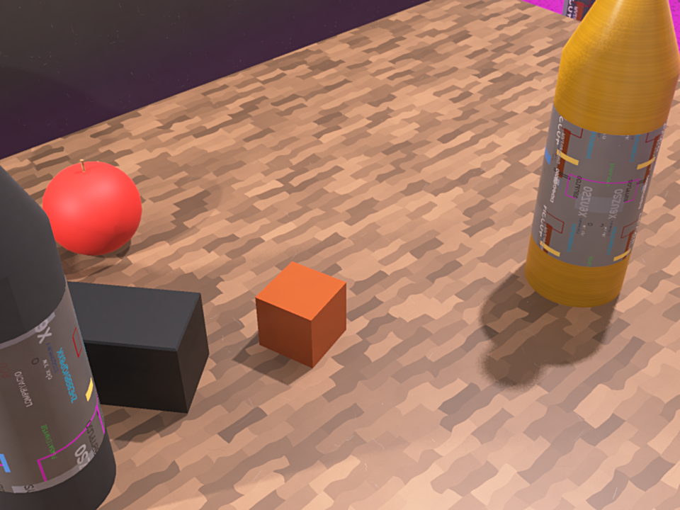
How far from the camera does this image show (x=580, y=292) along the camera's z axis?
2.049 ft

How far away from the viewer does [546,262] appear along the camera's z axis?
24.61 inches

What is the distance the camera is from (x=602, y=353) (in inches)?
23.45

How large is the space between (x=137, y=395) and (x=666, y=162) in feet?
1.77

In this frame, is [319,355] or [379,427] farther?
[319,355]

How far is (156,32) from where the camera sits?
3.125ft

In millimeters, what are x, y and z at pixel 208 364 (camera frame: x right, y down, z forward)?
(-93, 77, 589)

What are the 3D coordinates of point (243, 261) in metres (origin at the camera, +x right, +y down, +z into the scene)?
(-0.079, 0.005, 0.680)

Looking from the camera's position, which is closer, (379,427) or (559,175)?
(379,427)

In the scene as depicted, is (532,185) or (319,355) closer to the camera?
(319,355)

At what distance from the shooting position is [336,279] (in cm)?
58.9

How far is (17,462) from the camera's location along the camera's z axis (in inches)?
17.40

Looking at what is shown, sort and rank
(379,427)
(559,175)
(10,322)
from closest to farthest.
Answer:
(10,322) → (379,427) → (559,175)

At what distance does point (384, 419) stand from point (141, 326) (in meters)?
0.17

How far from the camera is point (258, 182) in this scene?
30.32 inches

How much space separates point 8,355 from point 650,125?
16.07 inches

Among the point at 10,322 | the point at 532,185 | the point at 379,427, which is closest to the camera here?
the point at 10,322

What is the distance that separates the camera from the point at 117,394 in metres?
0.55

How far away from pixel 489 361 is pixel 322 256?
170 millimetres

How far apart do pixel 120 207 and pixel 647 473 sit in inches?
16.64

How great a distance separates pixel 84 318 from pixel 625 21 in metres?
0.39

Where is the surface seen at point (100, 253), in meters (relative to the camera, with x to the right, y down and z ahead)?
(-0.192, -0.001, 0.671)

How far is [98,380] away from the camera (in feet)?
1.78
